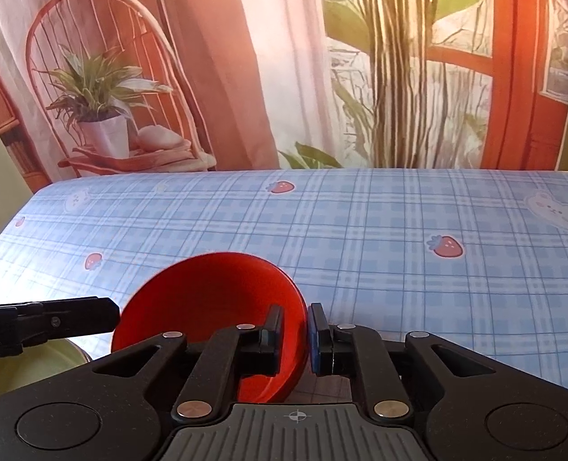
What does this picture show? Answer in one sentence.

A black gripper is in front of a red, round, open container on a blue checked cloth with strawberry prints, with a green item and a black handle at the left and a printed backdrop of a plant and curtains behind.

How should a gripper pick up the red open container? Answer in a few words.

Gently pinch its rim.

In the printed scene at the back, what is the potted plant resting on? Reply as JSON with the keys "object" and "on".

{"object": "potted plant", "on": "chair"}

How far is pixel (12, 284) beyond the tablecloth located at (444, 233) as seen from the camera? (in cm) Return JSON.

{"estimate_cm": 7.6}

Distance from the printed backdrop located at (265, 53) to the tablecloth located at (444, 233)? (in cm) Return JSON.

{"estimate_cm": 30.1}

